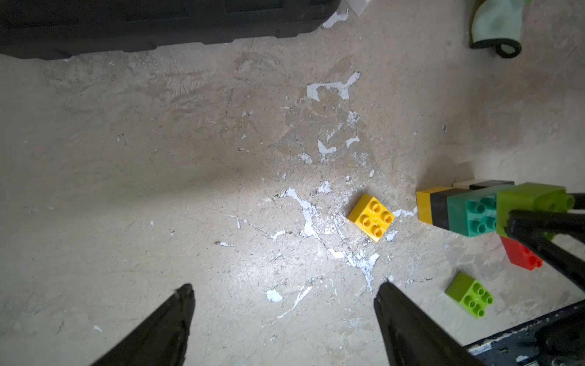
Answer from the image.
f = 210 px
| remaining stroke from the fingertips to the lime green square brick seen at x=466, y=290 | 9.0 centimeters. |
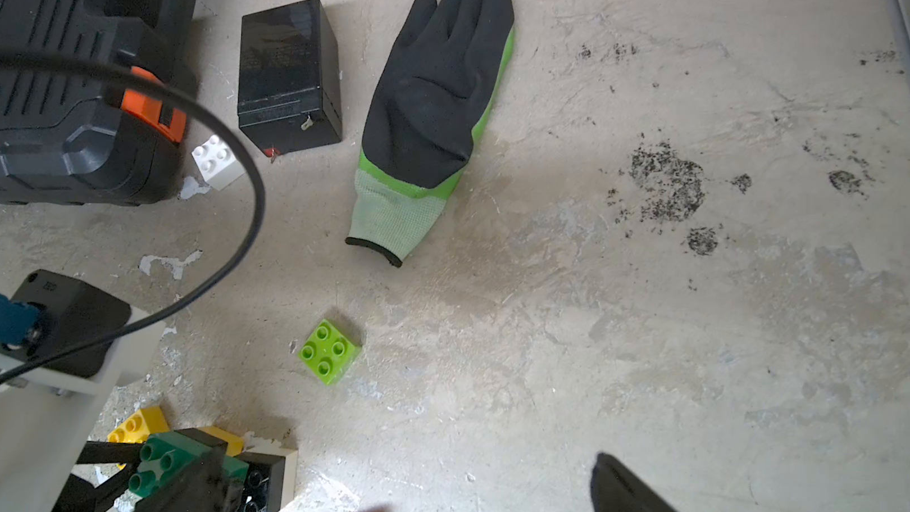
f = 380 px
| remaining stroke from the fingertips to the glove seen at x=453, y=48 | 28.0 centimeters. |
